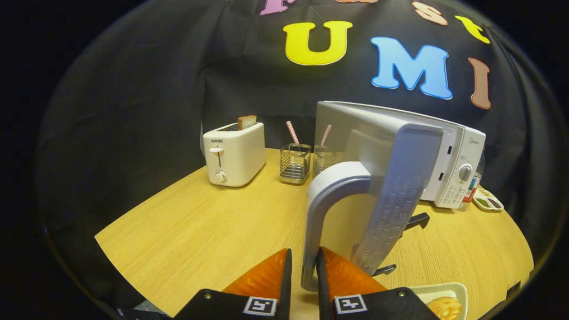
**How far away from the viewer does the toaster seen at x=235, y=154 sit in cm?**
around 45 cm

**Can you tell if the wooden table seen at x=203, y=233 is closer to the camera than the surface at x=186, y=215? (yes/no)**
yes

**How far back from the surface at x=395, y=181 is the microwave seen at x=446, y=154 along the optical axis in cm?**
around 21 cm

